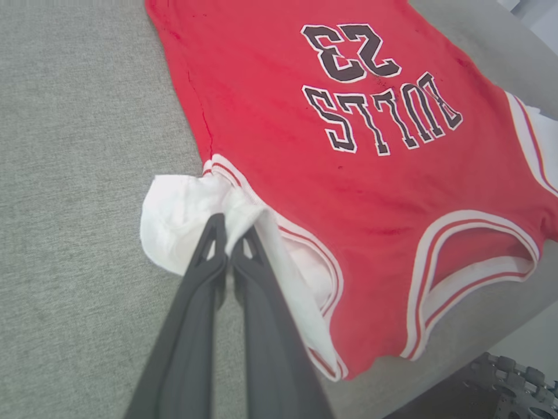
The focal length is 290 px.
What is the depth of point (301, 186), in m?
0.203
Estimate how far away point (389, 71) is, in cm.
28.0
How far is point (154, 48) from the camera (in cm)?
23.6
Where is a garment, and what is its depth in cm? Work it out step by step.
Location: (416, 178)
Opposite edges: (165, 49), (494, 282)
Size in pixels = √((494 − 165)² + (282 − 49)²) = 403 px
Real size ≈ 32.0 cm
Depth = focal length × real size / size in pixels = 290 × 32.0 / 403 = 23.0 cm
